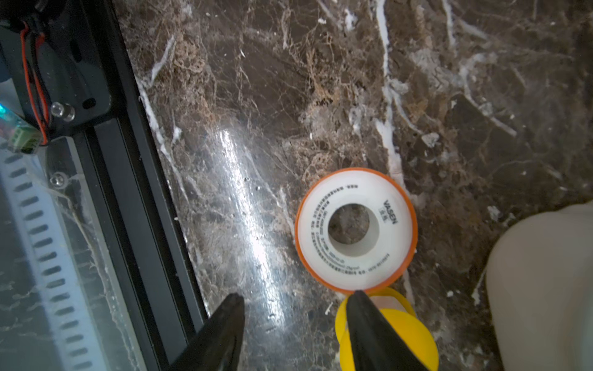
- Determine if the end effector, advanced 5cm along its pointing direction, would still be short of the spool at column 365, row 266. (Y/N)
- N
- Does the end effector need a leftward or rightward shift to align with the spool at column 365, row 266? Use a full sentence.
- With respect to the fingers, the spool at column 365, row 266 is located on the right.
